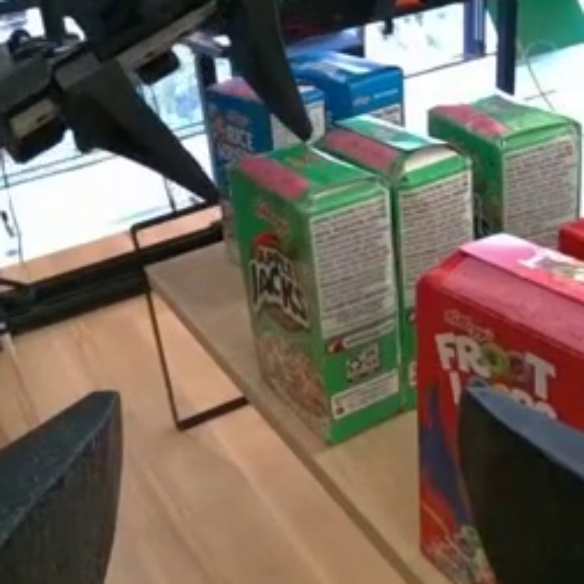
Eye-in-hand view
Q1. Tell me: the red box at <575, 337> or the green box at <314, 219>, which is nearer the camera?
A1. red box

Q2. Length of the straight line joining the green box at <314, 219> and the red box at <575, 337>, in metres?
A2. 0.126

